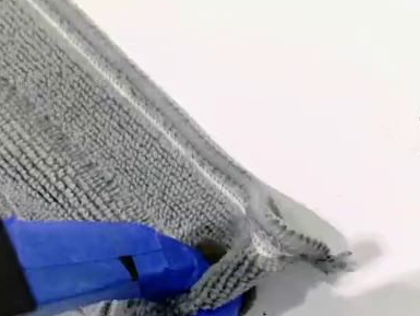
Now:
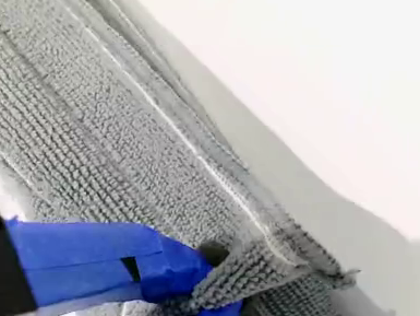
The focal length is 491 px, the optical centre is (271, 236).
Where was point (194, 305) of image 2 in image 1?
moved
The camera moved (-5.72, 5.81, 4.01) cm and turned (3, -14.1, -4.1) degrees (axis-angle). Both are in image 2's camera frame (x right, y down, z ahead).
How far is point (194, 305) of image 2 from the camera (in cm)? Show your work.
Same point in image 1: it moved, so can't triangulate
Depth ~ 13.2 cm
